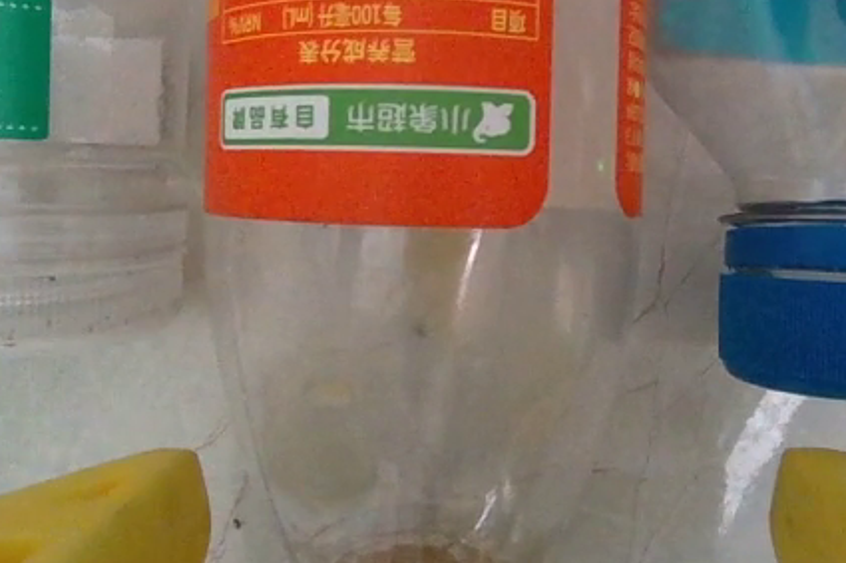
gripper line to the orange-labelled bottle near x=387, y=14, vertical (wrist cam):
Up: 0.05 meters
the orange-labelled bottle near x=387, y=14 side relative to gripper (left/right):
Left
